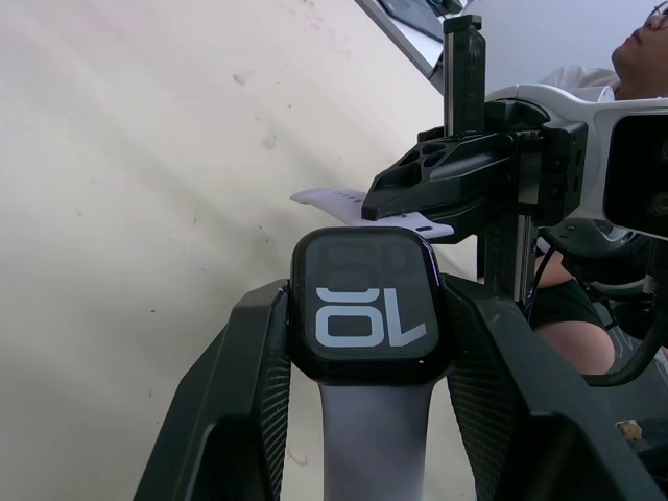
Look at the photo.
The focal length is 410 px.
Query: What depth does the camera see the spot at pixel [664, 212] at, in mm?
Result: 145 millimetres
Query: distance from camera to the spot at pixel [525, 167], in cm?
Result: 14.5 centimetres
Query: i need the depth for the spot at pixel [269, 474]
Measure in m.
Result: 0.065 metres
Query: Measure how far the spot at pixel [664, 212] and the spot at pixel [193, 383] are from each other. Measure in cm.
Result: 16.5 centimetres
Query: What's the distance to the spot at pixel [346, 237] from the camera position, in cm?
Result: 10.0 centimetres
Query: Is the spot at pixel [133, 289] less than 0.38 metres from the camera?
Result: Yes
